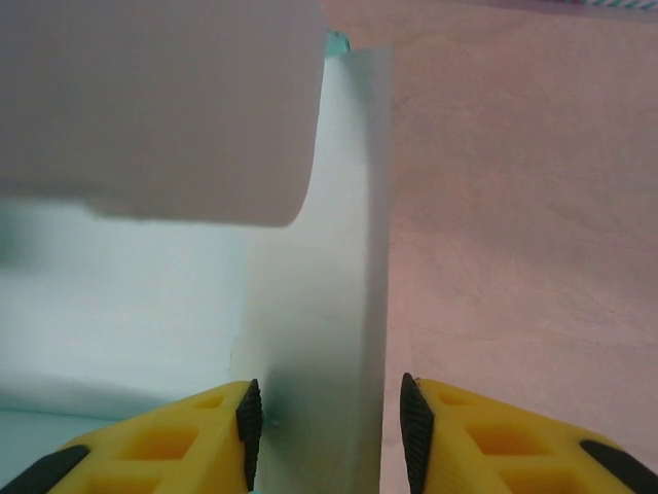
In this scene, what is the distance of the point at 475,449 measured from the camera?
0.199ft

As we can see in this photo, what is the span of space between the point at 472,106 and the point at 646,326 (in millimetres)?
211

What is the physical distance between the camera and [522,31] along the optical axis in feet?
1.187

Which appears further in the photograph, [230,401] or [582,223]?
[582,223]

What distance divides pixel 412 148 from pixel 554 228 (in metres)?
0.130

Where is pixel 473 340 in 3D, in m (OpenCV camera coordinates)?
(0.104, 0.064, 0.282)

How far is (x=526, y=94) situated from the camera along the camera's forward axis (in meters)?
0.338

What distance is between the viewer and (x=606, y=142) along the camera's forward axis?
11.99 inches

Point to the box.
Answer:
(319, 268)

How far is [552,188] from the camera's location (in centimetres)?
30.3

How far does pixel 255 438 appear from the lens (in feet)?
0.290

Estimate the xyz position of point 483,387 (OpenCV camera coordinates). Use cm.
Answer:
(10.7, 9.3, 26.9)

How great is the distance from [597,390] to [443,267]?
0.123 metres

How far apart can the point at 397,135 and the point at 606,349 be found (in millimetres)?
227

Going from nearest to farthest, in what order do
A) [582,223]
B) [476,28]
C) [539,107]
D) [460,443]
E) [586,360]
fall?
[460,443] < [586,360] < [582,223] < [539,107] < [476,28]

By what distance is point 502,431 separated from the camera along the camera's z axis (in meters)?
0.069

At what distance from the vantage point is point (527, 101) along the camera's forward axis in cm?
33.5

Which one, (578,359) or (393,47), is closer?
(578,359)
